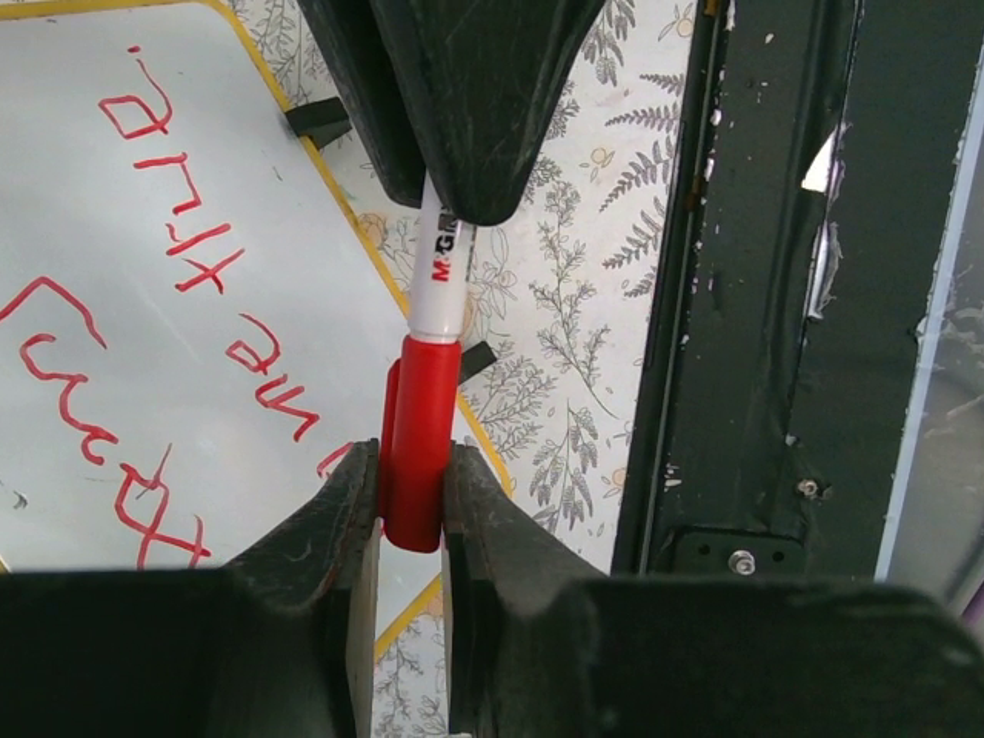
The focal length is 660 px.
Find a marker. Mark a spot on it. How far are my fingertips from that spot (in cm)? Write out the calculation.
Where the fingertips would meet: pixel (420, 459), depth ~ 14.9 cm
Marker: pixel (415, 414), depth ~ 12.1 cm
Ahead = object depth - fingertip depth = 12.1 - 14.9 = -2.8 cm
Right of the fingertips ~ -0.1 cm
Down from the fingertips ~ -1.2 cm
Total distance = sqrt(ahead**2 + right**2 + down**2) = sqrt((-2.8)**2 + (-0.1)**2 + (-1.2)**2) = 3.0 cm
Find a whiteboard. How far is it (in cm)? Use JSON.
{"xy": [71, 246], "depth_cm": 24.6}
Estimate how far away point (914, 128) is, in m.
0.323
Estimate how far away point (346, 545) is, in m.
0.087
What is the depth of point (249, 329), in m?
0.282
